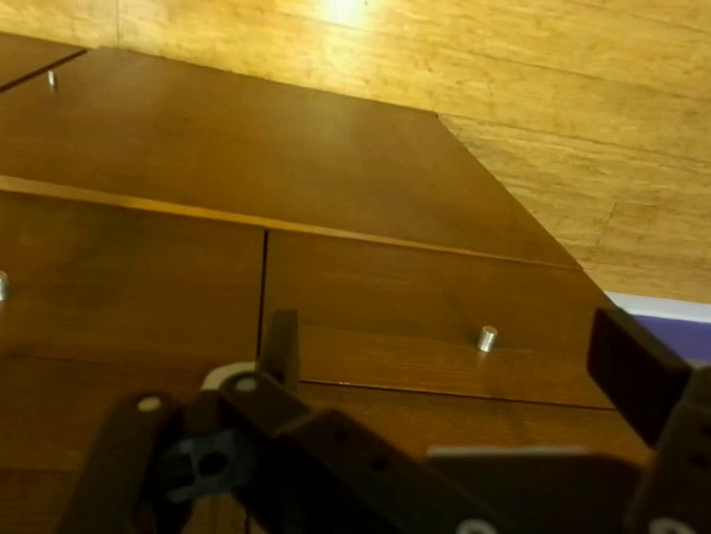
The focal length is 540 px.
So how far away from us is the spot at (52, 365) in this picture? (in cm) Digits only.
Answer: 31.4
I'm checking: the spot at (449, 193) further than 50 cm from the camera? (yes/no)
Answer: yes
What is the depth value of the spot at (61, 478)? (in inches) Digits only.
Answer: 9.9
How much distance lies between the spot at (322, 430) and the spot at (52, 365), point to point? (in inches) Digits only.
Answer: 11.1
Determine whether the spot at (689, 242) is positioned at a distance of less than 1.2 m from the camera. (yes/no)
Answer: no
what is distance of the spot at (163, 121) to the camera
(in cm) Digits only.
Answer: 74.2
